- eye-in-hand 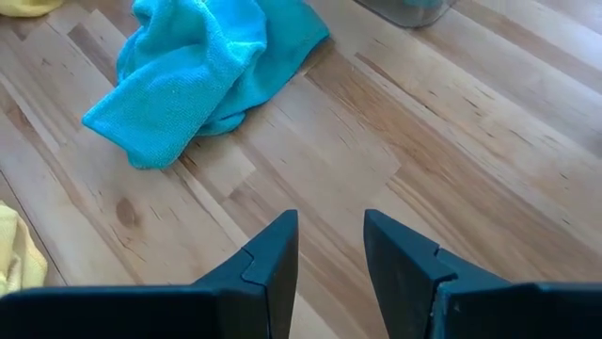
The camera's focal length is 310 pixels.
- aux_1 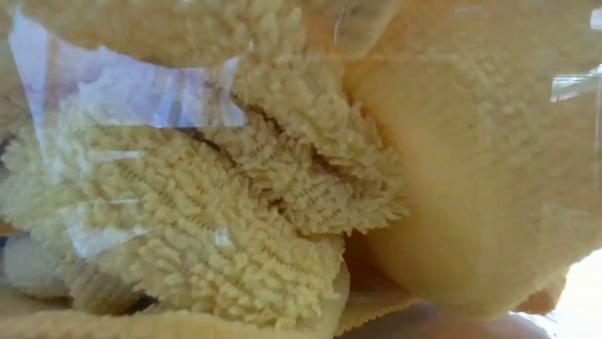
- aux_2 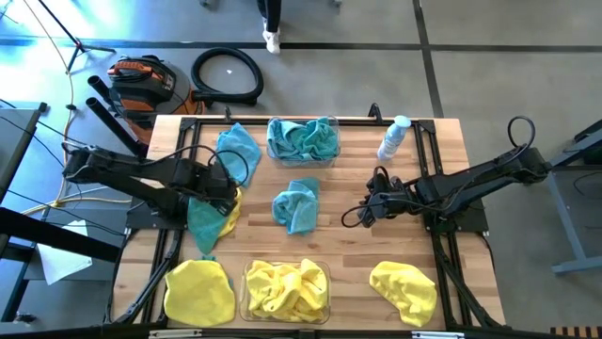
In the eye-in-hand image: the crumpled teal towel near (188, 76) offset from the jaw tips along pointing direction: 154mm
